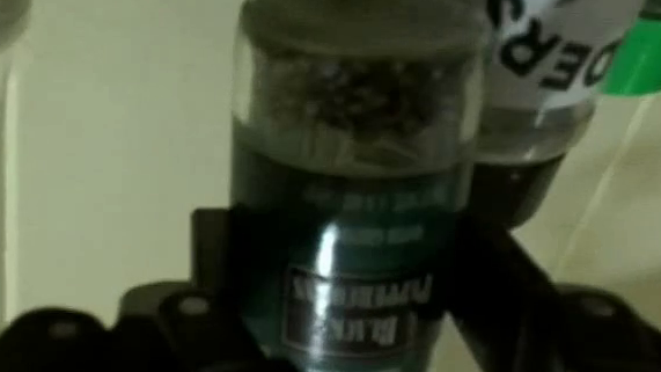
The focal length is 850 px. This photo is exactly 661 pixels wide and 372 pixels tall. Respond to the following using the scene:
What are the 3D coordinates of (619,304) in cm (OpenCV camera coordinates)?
(4.2, 1.8, 13.6)

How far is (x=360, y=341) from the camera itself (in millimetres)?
155

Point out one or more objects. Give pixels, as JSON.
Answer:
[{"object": "green-labelled glass jar", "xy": [351, 224]}]

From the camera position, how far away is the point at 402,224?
14.6cm

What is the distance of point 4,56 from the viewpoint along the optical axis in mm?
213

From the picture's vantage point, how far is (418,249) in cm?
15.0

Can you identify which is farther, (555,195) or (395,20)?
(555,195)

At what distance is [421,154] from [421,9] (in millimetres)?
26

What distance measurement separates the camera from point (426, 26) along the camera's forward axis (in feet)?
0.473

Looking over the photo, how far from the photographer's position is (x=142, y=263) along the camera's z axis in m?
0.279

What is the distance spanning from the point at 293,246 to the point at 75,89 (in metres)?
0.109

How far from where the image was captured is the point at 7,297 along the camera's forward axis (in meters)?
0.263

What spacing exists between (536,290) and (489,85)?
62 millimetres

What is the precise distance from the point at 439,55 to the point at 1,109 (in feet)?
0.444

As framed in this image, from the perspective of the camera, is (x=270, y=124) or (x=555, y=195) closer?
(x=270, y=124)

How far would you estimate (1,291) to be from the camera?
10.27 inches

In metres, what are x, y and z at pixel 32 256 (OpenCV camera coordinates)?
(-0.094, 0.023, 0.258)

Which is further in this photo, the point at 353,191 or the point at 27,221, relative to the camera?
the point at 27,221
